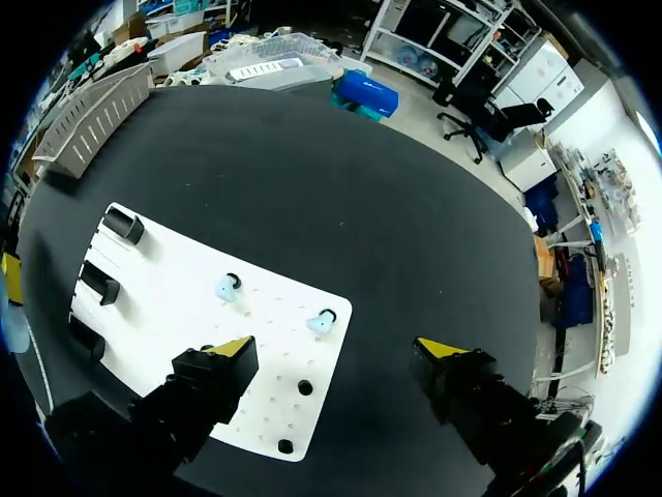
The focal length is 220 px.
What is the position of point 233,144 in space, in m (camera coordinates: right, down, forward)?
(-0.122, -0.138, 0.213)

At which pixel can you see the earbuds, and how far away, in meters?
(322, 322), 0.140 meters

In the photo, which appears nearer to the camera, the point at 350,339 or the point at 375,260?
the point at 350,339

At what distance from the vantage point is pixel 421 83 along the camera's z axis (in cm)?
202.0

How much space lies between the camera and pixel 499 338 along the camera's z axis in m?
0.225

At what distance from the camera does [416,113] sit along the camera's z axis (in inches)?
66.02

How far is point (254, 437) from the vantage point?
0.416 ft

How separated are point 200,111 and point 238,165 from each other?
5.93 inches

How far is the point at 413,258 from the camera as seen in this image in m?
0.222

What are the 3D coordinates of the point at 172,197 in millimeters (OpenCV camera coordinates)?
(-173, -67, 177)

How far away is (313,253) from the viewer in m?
0.197

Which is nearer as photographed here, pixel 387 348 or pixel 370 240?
pixel 387 348

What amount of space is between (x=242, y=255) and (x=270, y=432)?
15.6 cm

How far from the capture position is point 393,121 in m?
1.521

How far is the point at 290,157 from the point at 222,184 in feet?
0.265

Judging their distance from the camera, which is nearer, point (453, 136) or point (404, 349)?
point (404, 349)

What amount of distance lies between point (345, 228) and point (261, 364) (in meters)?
0.147

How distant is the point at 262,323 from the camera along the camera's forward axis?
0.160 m
